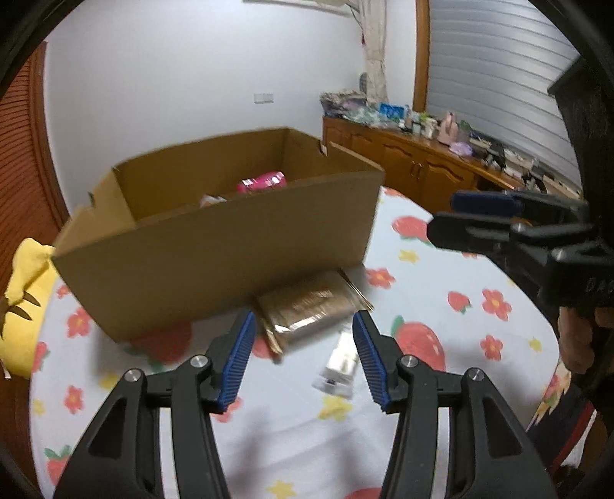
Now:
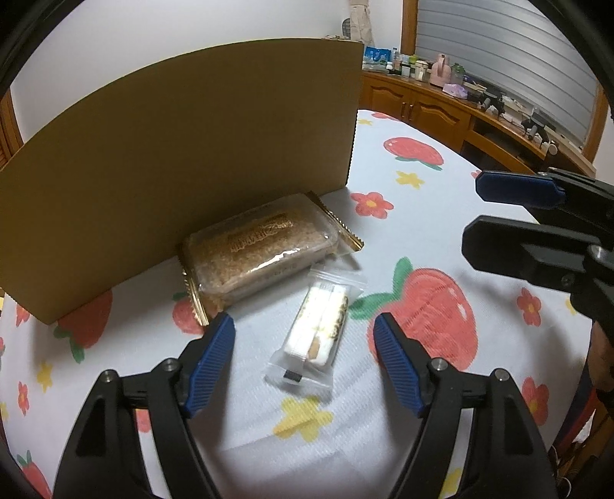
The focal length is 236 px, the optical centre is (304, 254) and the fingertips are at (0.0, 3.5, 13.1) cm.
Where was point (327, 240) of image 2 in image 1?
[351, 304]
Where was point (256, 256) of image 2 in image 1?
[308, 311]
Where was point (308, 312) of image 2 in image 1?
[340, 346]
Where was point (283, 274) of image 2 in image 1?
[325, 323]
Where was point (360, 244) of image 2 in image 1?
[371, 307]
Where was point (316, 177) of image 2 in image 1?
[344, 259]
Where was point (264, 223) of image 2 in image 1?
[313, 291]
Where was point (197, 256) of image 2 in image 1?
[269, 309]
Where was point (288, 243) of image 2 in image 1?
[328, 305]
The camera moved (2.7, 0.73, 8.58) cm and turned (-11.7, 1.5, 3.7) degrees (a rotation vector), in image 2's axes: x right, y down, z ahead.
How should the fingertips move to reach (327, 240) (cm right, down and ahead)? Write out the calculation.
Same point in image 1: (351, 304)
Lens distortion: too large to triangulate
Estimated depth ≈ 13.2 cm
Right of the camera = (x - centre x) * depth / focal length = (327 - 304) * 13.2 / 236 = 1.3 cm
Down from the camera = (y - centre y) * depth / focal length = (240 - 254) * 13.2 / 236 = -0.8 cm
Offset = (right, down, depth) - fingertips = (1.3, -0.8, 13.2) - (0.0, 3.5, 13.1) = (1.3, -4.3, 0.1) cm
Between the fingers? no
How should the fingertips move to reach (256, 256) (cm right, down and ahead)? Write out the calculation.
Same point in image 1: (308, 311)
Lens distortion: small
Corrected for the turn = (308, 311) rotated by (11.7, -1.5, -3.7) degrees = (304, 262)
Shift in x = 304 - 256 = 48 px
Pixels from centre = 304 - 304 = 0 px
Depth = (focal length * move right - pixels from centre * move ahead) / shift = (236 * 2.7 - 0 * 8.58) / 48 = (637.2 - 0) / 48 = 637.2 / 48 = 13.3 cm
Right of the camera = (x - centre x) * depth / focal length = (256 - 304) * 13.3 / 236 = -2.7 cm
Down from the camera = (y - centre y) * depth / focal length = (256 - 254) * 13.3 / 236 = 0.1 cm
Offset = (right, down, depth) - fingertips = (-2.7, 0.1, 13.3) - (0.0, 3.5, 13.1) = (-2.7, -3.4, 0.2) cm
Between the fingers? no
